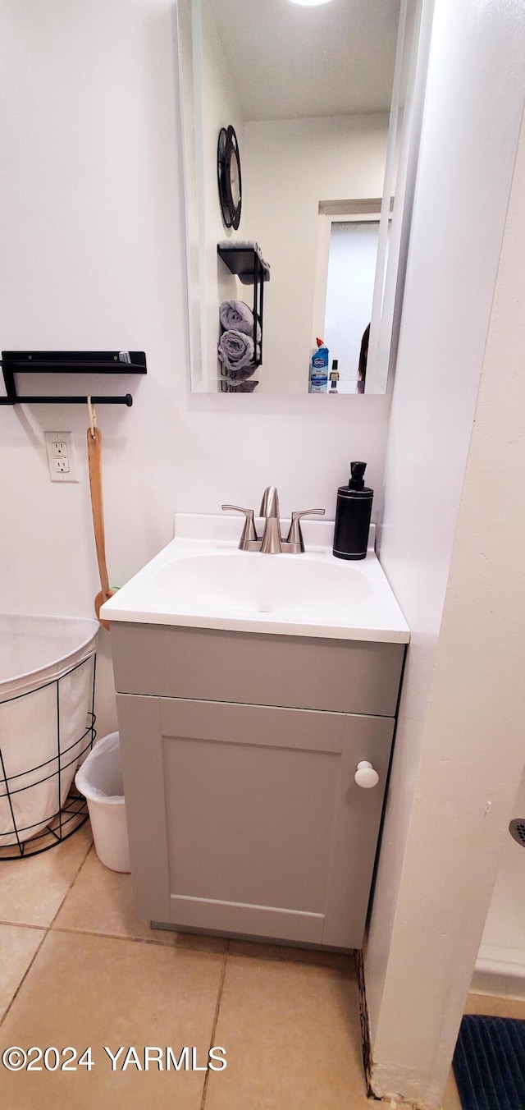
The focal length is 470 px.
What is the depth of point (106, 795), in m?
1.169
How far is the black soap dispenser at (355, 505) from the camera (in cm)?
103.8
